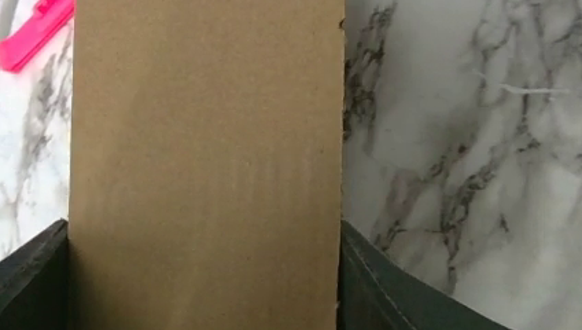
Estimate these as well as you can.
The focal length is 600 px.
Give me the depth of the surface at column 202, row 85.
125 mm

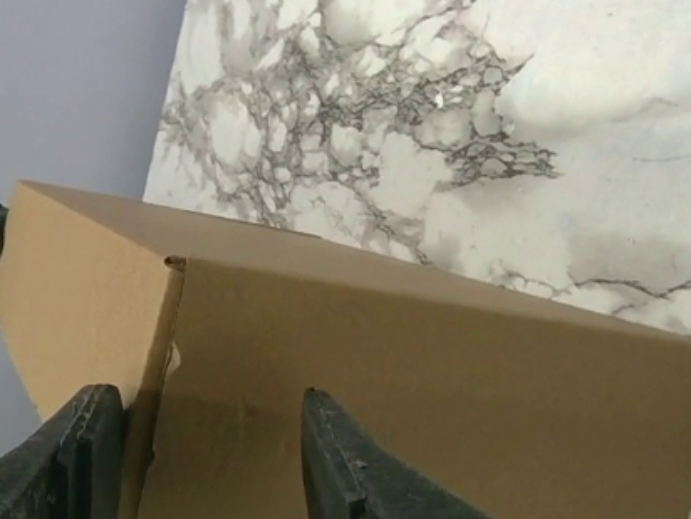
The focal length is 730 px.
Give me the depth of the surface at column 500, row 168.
334 mm

